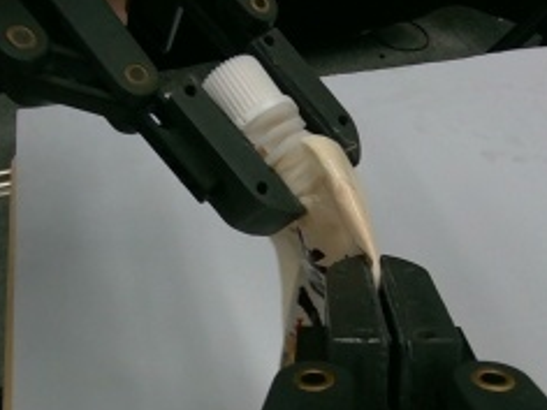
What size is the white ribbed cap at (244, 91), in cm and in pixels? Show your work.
Real size ≈ 1.6 cm
Endpoints: (222, 65), (263, 113)
Size in the image = √((263 − 222)² + (113 − 65)²) = 63 px
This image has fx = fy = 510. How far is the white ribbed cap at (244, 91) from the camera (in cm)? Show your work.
Distance = focal length × real size / size in the image = 510 × 1.6 / 63 = 13.0 cm
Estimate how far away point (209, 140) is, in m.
0.117
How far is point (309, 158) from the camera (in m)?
0.120
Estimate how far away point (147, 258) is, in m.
0.295
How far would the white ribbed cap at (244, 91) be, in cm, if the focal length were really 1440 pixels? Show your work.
Distance = focal length × real size / size in the image = 1440 × 1.6 / 63 = 36.6 cm
